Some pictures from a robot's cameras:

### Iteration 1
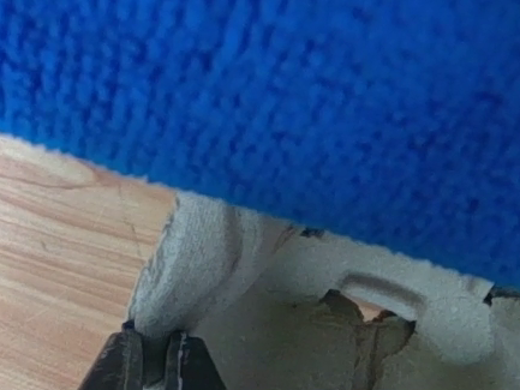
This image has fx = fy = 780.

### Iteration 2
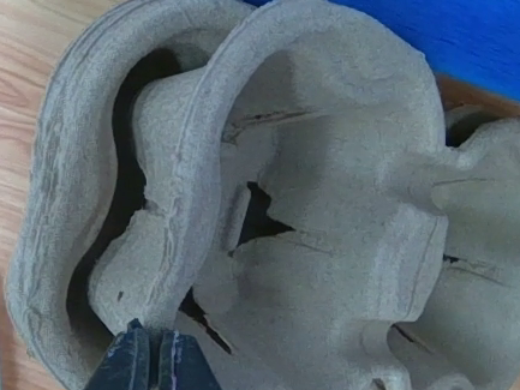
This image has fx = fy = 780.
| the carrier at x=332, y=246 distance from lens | 0.197 m |
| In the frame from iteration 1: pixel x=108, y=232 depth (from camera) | 0.201 m |
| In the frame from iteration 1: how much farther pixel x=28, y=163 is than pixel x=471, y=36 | 0.150 m |
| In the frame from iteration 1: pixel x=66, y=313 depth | 0.213 m |
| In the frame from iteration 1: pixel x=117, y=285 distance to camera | 0.209 m |
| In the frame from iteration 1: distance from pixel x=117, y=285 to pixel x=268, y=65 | 0.172 m |
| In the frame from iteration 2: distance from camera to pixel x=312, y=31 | 0.156 m |
